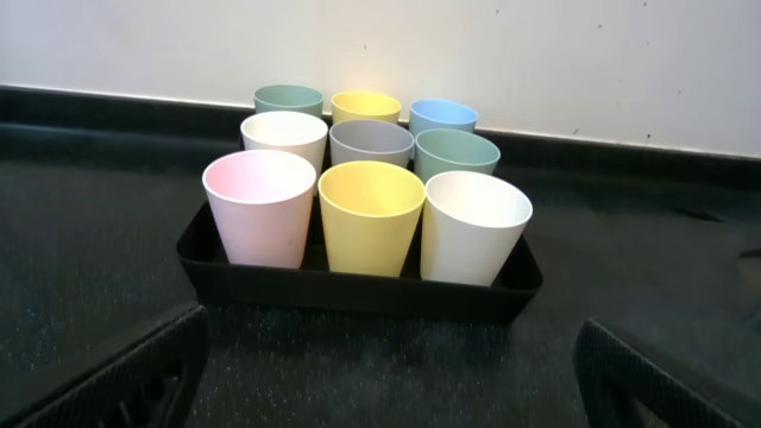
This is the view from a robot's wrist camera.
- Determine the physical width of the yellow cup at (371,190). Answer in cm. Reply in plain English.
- 6 centimeters or so.
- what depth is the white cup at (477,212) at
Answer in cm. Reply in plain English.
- That's 30 centimeters.
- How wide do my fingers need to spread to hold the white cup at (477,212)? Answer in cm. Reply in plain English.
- 6 centimeters, roughly.
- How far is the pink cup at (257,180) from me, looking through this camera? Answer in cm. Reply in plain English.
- I'd estimate 30 centimeters.
